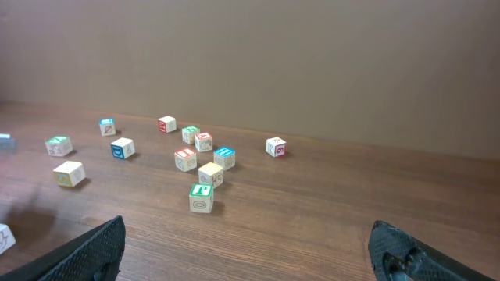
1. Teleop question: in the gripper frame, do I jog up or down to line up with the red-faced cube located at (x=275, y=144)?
Move the gripper down.
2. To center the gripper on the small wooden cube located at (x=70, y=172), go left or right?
left
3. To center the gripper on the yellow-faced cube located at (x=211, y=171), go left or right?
left
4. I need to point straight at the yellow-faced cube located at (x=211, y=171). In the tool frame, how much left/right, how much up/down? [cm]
Move 6.1 centimeters left and 14.8 centimeters down.
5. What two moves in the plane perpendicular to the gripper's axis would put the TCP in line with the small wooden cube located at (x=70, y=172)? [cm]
Go 28.5 centimeters left and 14.3 centimeters down.
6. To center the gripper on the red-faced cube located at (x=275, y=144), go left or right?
right
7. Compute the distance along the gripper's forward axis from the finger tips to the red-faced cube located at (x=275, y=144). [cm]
Approximately 39.5 centimeters.
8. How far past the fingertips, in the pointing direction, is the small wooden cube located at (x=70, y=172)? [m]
The small wooden cube located at (x=70, y=172): 0.270 meters.
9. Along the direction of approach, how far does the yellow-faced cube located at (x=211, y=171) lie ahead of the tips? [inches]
Around 11.2 inches to go.
